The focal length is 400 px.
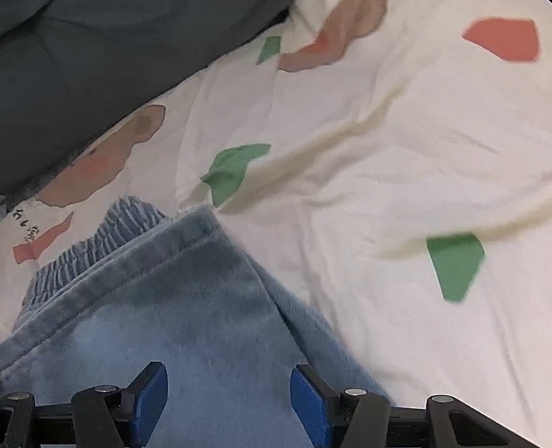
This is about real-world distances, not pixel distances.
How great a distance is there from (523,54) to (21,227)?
0.572 metres

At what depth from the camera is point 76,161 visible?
46.1 centimetres

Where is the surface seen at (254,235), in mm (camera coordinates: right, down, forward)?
(-16, 9, 296)

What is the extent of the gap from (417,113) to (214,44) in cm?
24.9

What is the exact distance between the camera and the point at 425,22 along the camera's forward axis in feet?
1.081

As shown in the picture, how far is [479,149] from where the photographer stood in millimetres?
270

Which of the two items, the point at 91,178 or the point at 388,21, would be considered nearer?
the point at 388,21

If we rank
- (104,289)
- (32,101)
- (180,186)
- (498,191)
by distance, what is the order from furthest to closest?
(32,101), (180,186), (498,191), (104,289)

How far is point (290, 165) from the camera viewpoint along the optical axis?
0.318m

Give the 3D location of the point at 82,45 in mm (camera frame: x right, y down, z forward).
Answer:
(-221, -222, 401)

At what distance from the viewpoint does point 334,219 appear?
0.936 ft

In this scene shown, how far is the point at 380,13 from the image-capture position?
1.184 ft

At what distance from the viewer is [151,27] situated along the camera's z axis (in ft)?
1.318

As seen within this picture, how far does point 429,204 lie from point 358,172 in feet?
0.198

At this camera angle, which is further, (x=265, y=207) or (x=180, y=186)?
(x=180, y=186)

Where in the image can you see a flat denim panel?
[176,322]

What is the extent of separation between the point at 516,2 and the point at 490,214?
0.232m

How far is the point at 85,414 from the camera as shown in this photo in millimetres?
70
